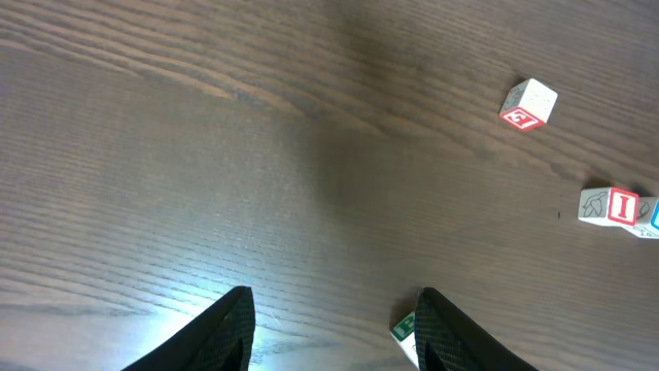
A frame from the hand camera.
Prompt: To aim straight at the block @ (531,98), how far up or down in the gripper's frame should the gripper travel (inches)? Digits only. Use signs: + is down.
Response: -0.5

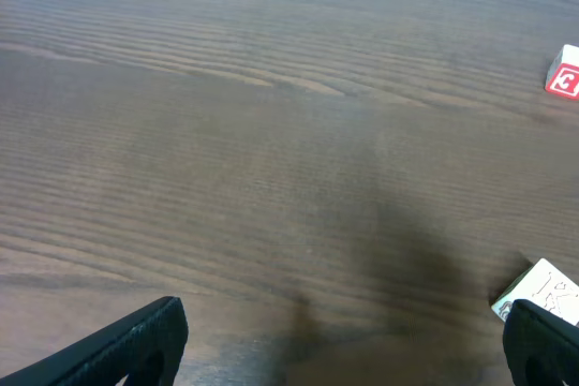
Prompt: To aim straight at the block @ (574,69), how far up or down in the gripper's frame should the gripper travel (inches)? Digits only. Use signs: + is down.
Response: -1.5

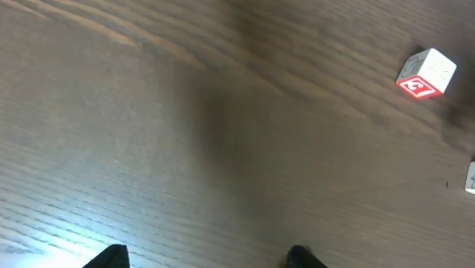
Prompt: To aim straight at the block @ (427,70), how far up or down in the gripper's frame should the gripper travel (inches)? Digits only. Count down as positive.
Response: -0.2

